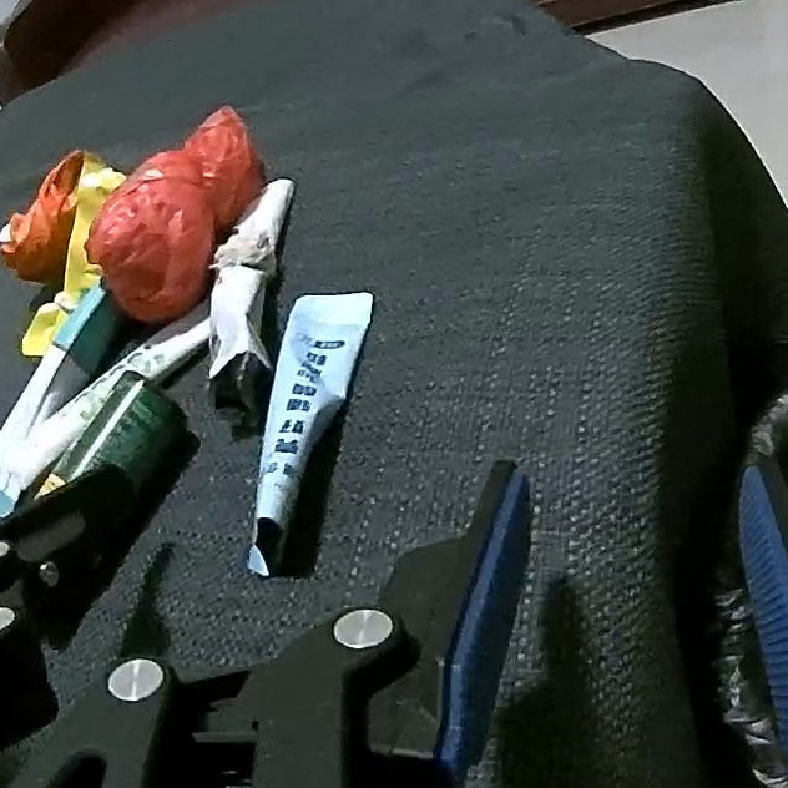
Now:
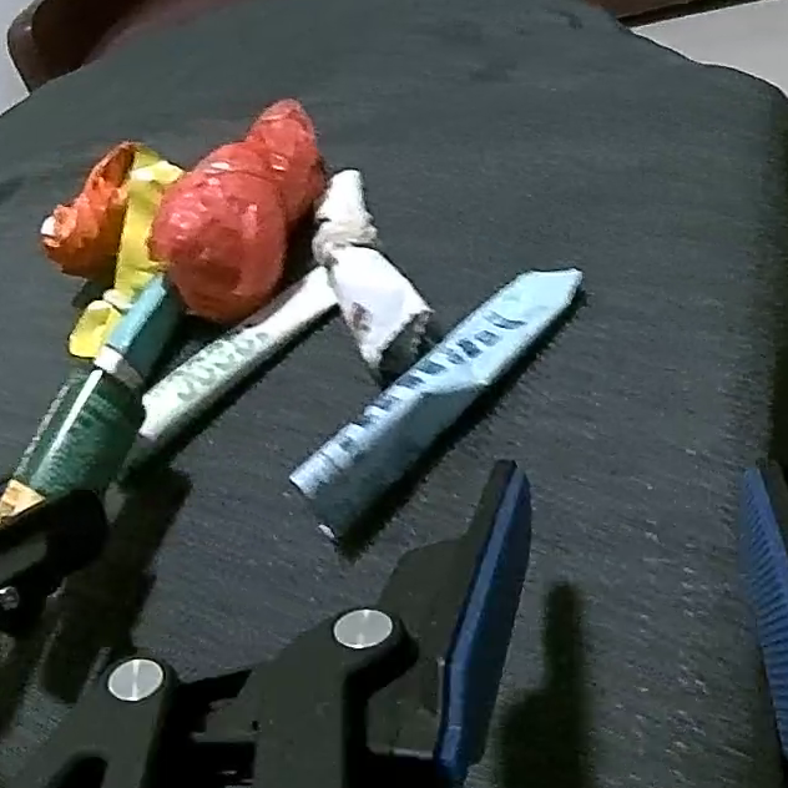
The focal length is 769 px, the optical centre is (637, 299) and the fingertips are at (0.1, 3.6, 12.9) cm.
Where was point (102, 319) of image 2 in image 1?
[52, 321]
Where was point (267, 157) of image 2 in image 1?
[199, 164]
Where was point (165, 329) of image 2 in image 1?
[107, 329]
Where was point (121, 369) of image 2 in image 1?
[67, 367]
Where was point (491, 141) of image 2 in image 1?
[426, 144]
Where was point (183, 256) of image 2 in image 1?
[112, 260]
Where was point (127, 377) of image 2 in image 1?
[74, 374]
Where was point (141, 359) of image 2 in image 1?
[87, 358]
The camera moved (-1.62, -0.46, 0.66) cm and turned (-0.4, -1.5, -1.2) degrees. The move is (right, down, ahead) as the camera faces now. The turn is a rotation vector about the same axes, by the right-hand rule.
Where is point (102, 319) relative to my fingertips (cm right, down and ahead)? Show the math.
Match in image 1: (52, 321)
Lens distortion: too large to triangulate
Depth by eye ≈ 19.9 cm
Right of the camera ≈ -16.8 cm
Down from the camera ≈ 0.6 cm
From the fingertips = (right, down, depth) - fingertips = (-16.8, 0.6, 19.9) - (0.1, 3.6, 12.9) = (-16.9, -3.0, 7.0) cm
Between the fingers? no
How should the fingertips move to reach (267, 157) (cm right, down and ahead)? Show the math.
Match in image 1: (199, 164)
Lens distortion: too large to triangulate
Depth by eye ≈ 21.0 cm
Right of the camera ≈ -11.2 cm
Down from the camera ≈ -4.3 cm
From the fingertips = (right, down, depth) - fingertips = (-11.2, -4.3, 21.0) - (0.1, 3.6, 12.9) = (-11.3, -7.9, 8.1) cm
Between the fingers? no
